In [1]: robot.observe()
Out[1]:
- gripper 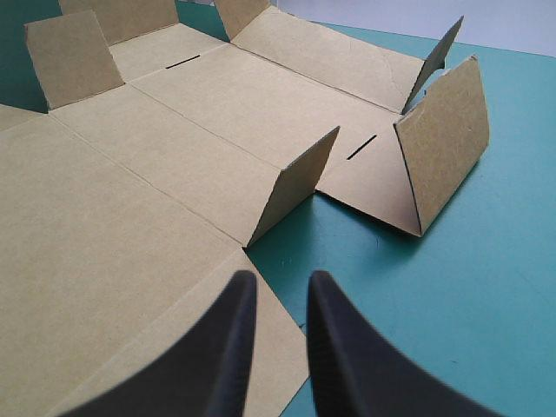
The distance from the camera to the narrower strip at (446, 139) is 0.384 metres.
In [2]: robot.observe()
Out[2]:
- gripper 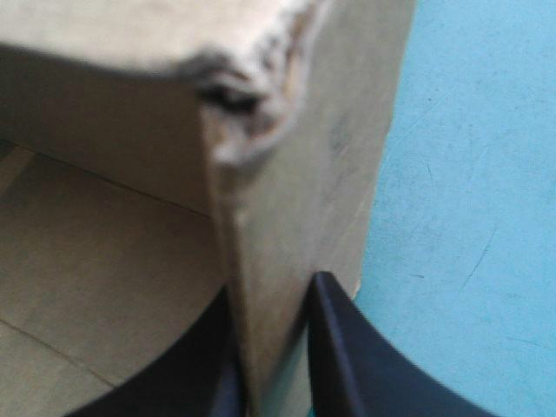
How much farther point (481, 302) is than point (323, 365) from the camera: 0.127 metres.
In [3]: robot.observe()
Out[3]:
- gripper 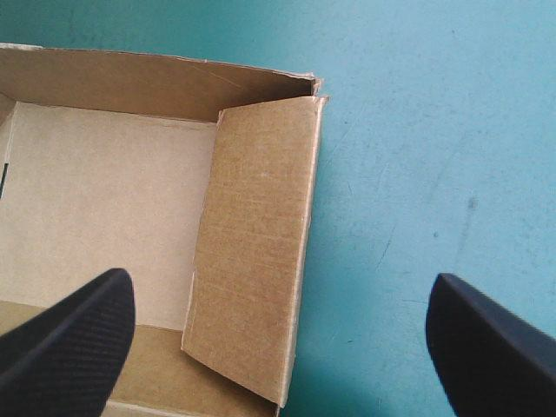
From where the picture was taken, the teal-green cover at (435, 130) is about 0.354 metres away.
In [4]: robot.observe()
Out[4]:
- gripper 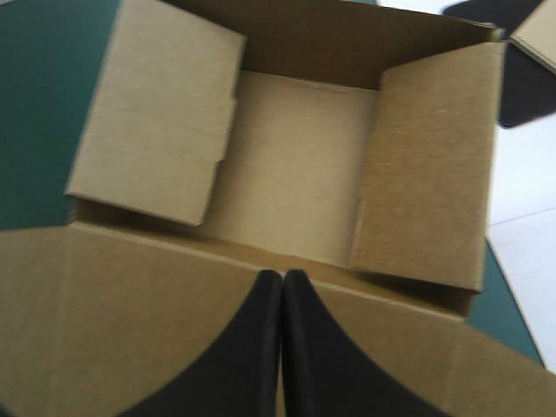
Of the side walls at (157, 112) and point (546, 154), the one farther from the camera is point (546, 154).
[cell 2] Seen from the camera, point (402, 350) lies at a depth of 0.212 metres.
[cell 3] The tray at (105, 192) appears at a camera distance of 0.372 metres.
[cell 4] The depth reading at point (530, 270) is 0.362 metres.
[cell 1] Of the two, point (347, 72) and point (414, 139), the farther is point (347, 72).
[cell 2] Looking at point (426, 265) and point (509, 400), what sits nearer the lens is point (509, 400).
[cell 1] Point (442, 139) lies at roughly 0.378 metres from the camera.
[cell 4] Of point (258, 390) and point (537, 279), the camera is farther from point (537, 279).
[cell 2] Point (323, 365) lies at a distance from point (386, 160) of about 0.193 metres.
